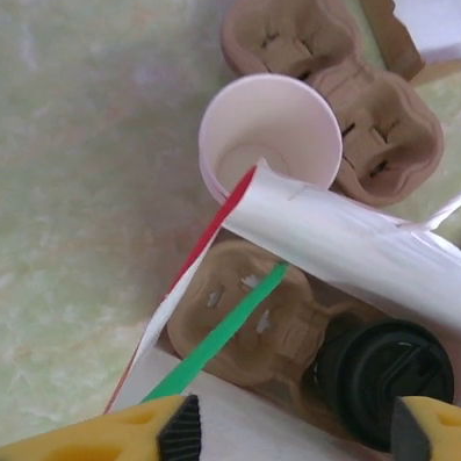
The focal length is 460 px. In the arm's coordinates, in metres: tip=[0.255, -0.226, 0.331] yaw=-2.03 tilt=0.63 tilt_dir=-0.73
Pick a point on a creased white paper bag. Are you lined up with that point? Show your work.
Creased white paper bag: pixel (418, 271)
Where the gripper would land if lowered straight down: (228, 313)
Error right in the picture ≈ 0.081 m
Error up in the picture ≈ 0.030 m
Picture right, in the arm's axes = (cos(yaw), sin(yaw)) = (cos(-2.03), sin(-2.03)) = (-0.443, -0.896)
Picture up, in the arm's axes = (-sin(yaw), cos(yaw)) = (0.896, -0.443)
Move = error right × picture right + error up × picture up = 0.081 × (-0.443, -0.896) + 0.030 × (0.896, -0.443) = (-0.009, -0.086) m
Target = tip + move = (0.255, -0.226) + (-0.009, -0.086) = (0.246, -0.312) m
Distance to move = √((-0.009)² + (-0.086)²) = 0.086 m
Lined up (within 0.02 m)? 0.086 ≥ 0.02, so no
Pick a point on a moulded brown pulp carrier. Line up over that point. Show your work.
Moulded brown pulp carrier: pixel (254, 330)
Where the gripper would land if lowered straight down: (228, 313)
Error right in the picture ≈ 0.024 m
Error up in the picture ≈ -0.015 m
Picture right, in the arm's axes = (cos(yaw), sin(yaw)) = (cos(-2.03), sin(-2.03)) = (-0.443, -0.896)
Picture up, in the arm's axes = (-sin(yaw), cos(yaw)) = (0.896, -0.443)
Move = error right × picture right + error up × picture up = 0.024 × (-0.443, -0.896) + (-0.015) × (0.896, -0.443) = (-0.024, -0.015) m
Target = tip + move = (0.255, -0.226) + (-0.024, -0.015) = (0.231, -0.241) m
Distance to move = √((-0.024)² + (-0.015)²) = 0.028 m
Already lined up (within 0.02 m)? 0.028 ≥ 0.02, so no
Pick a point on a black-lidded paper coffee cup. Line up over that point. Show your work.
Black-lidded paper coffee cup: pixel (384, 374)
Where the gripper would land if lowered straight down: (228, 313)
Error right in the picture ≈ 0.096 m
Error up in the picture ≈ -0.033 m
Picture right, in the arm's axes = (cos(yaw), sin(yaw)) = (cos(-2.03), sin(-2.03)) = (-0.443, -0.896)
Picture up, in the arm's axes = (-sin(yaw), cos(yaw)) = (0.896, -0.443)
Move = error right × picture right + error up × picture up = 0.096 × (-0.443, -0.896) + (-0.033) × (0.896, -0.443) = (-0.072, -0.071) m
Target = tip + move = (0.255, -0.226) + (-0.072, -0.071) = (0.183, -0.297) m
Distance to move = √((-0.072)² + (-0.071)²) = 0.101 m
Already lined up (within 0.02 m)? 0.101 ≥ 0.02, so no
